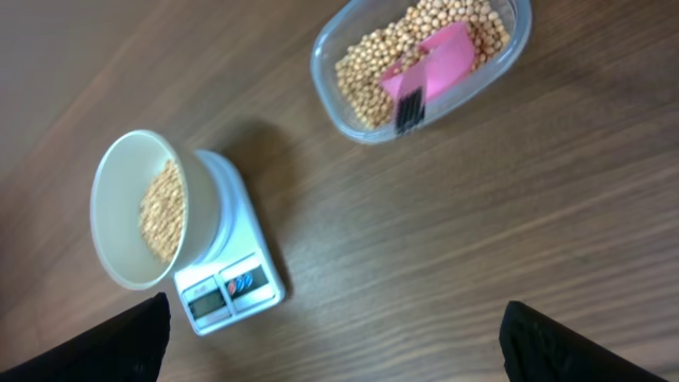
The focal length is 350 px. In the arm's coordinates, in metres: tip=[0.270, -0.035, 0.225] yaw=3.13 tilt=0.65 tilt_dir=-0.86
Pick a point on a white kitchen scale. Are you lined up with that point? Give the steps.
White kitchen scale: pixel (229, 285)
Spot straight below the gripper: (456, 239)
Error right in the picture ≈ -0.254 m
Error up in the picture ≈ -0.067 m
Picture right, in the arm's axes = (cos(yaw), sin(yaw)) = (cos(3.13), sin(3.13)) = (-1.000, 0.012)
Picture up, in the arm's axes = (-sin(yaw), cos(yaw)) = (-0.012, -1.000)
Move = error right · picture right + error up · picture up = -0.254 · (-1.000, 0.012) + (-0.067) · (-0.012, -1.000) = (0.255, 0.064) m
Goal = tip + move = (0.270, -0.035) + (0.255, 0.064) = (0.525, 0.029) m
Distance to move = √(0.255² + 0.064²) = 0.263 m
Lined up (within 0.02 m)? 0.263 ≥ 0.02, so no
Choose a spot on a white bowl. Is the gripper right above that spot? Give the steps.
White bowl: pixel (135, 158)
Spot straight below the gripper: (456, 239)
Error right in the picture ≈ -0.348 m
Error up in the picture ≈ 0.083 m
Picture right, in the arm's axes = (cos(yaw), sin(yaw)) = (cos(3.13), sin(3.13)) = (-1.000, 0.012)
Picture up, in the arm's axes = (-sin(yaw), cos(yaw)) = (-0.012, -1.000)
Move = error right · picture right + error up · picture up = -0.348 · (-1.000, 0.012) + 0.083 · (-0.012, -1.000) = (0.347, -0.087) m
Goal = tip + move = (0.270, -0.035) + (0.347, -0.087) = (0.617, -0.122) m
Distance to move = √(0.347² + (-0.087)²) = 0.358 m
Lined up (within 0.02 m)? 0.358 ≥ 0.02, so no
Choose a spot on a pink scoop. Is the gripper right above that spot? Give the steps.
Pink scoop: pixel (449, 62)
Spot straight below the gripper: (456, 239)
Error right in the picture ≈ 0.006 m (measured parallel to the ground, though from here the point appears left of the landing spot)
Error up in the picture ≈ 0.131 m
Picture right, in the arm's axes = (cos(yaw), sin(yaw)) = (cos(3.13), sin(3.13)) = (-1.000, 0.012)
Picture up, in the arm's axes = (-sin(yaw), cos(yaw)) = (-0.012, -1.000)
Move = error right · picture right + error up · picture up = 0.006 · (-1.000, 0.012) + 0.131 · (-0.012, -1.000) = (-0.008, -0.131) m
Goal = tip + move = (0.270, -0.035) + (-0.008, -0.131) = (0.262, -0.166) m
Distance to move = √((-0.008)² + (-0.131)²) = 0.131 m
Lined up (within 0.02 m)? 0.131 ≥ 0.02, so no
